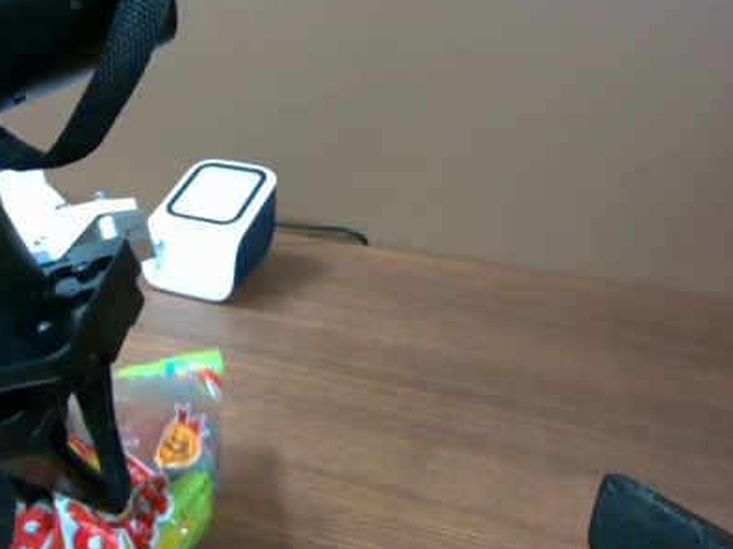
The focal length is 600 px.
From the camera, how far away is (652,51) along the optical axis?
0.517 meters

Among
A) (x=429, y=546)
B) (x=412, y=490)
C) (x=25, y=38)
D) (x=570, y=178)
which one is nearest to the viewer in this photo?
(x=25, y=38)

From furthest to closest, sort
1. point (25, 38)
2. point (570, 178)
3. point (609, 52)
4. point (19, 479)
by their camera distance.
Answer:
point (570, 178)
point (609, 52)
point (19, 479)
point (25, 38)

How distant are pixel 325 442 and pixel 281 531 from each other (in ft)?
0.235

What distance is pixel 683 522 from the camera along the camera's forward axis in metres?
0.078

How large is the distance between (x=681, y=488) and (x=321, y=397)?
21.8 cm

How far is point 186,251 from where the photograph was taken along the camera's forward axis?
0.488 metres

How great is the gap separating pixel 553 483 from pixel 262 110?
0.428 meters

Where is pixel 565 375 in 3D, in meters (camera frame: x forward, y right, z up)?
(0.457, 0.144, -0.074)

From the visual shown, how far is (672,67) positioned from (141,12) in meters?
0.491

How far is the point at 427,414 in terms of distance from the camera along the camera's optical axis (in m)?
0.399

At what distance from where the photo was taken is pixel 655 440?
401 mm

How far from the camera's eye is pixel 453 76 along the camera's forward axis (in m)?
0.552

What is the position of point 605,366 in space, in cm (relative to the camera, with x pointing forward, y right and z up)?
(47.3, 17.9, -6.9)

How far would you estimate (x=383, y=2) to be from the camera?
534mm

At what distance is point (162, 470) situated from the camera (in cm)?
24.3

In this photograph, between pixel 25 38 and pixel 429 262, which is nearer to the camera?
pixel 25 38

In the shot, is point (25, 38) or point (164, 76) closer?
point (25, 38)

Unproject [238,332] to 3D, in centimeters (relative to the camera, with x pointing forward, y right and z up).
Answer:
(46.4, -10.1, -4.6)

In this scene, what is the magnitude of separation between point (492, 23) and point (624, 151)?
0.162m

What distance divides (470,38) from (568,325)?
260 millimetres

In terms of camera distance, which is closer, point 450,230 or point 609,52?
point 609,52

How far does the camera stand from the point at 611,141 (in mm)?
554
